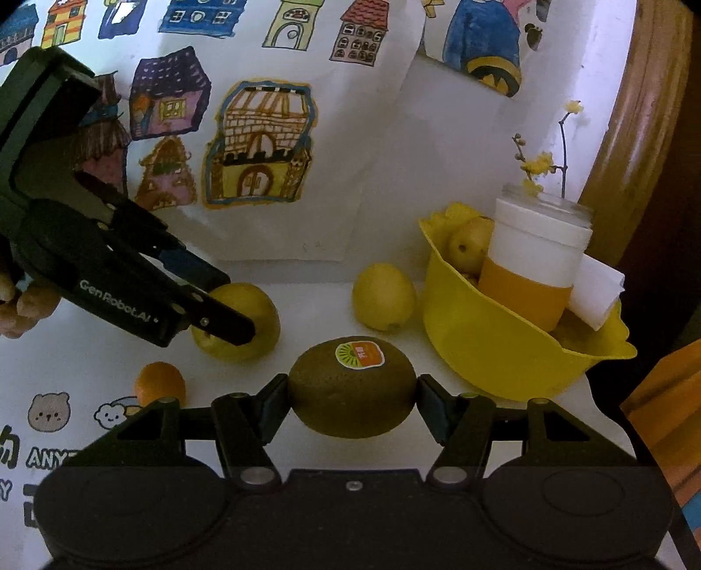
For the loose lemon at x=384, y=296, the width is 56 mm.
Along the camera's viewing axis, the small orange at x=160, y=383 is 166 mm out.
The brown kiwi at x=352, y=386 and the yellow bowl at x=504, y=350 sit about 132 mm from each other.
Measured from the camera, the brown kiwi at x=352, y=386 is 120 mm away.
